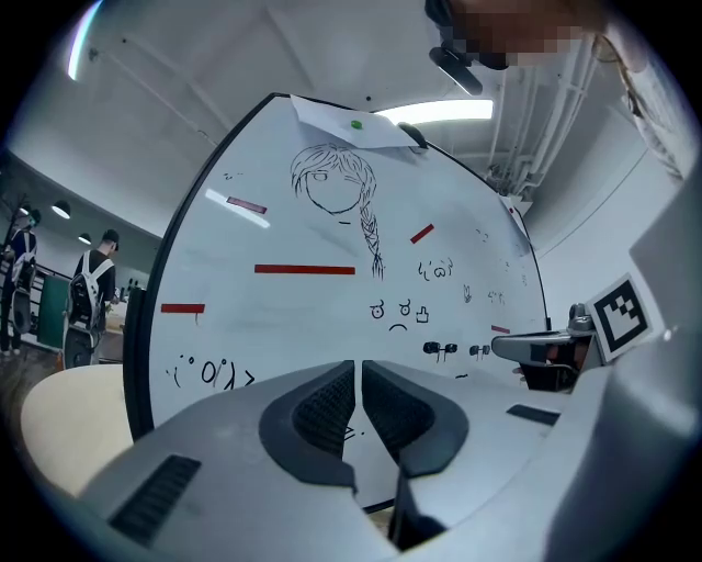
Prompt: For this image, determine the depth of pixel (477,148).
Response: 167.6 centimeters

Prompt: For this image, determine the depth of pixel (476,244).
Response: 35.4 centimeters

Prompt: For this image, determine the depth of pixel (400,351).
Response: 21.6 centimeters

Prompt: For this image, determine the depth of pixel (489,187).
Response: 54.1 centimeters

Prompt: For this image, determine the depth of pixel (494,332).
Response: 29.9 centimeters

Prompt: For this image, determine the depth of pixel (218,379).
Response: 13.7 centimeters

